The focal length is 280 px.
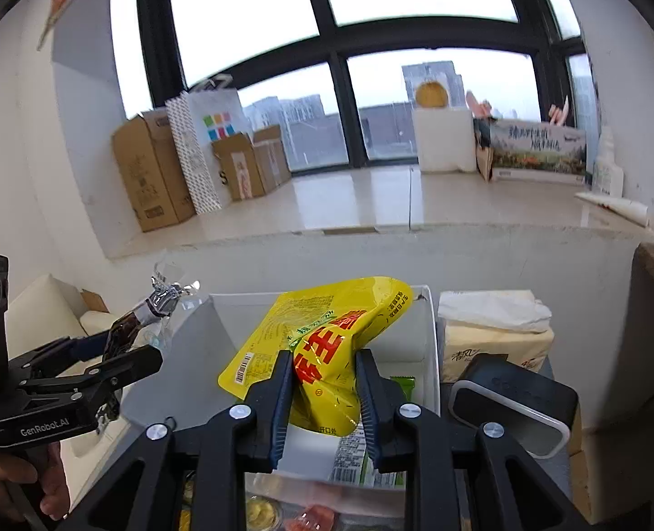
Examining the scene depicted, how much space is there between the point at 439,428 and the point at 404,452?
0.039 feet

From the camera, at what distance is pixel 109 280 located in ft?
2.496

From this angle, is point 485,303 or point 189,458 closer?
point 189,458

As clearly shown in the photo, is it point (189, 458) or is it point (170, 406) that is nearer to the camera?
point (189, 458)

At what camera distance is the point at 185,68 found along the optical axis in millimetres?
880

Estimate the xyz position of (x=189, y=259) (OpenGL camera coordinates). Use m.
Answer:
(-0.308, 0.018, -0.573)

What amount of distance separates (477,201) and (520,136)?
27.1 cm

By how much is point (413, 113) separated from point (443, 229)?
0.421 m

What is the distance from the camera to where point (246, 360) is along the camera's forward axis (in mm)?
144

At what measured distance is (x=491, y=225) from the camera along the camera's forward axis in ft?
1.198

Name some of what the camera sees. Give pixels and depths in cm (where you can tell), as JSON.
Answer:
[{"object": "white box", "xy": [431, 336]}, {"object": "tissue pack", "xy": [495, 332], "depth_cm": 24.8}]

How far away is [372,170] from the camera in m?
0.839

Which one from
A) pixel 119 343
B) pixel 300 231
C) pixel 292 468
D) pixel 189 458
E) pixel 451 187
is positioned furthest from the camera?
pixel 451 187

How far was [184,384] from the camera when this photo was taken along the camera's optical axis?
0.289 meters

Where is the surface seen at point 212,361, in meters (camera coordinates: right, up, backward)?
(-0.159, -0.132, -0.349)

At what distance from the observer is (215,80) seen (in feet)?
2.358

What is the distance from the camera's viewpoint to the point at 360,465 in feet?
0.713

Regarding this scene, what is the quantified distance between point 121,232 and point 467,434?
104.4 centimetres
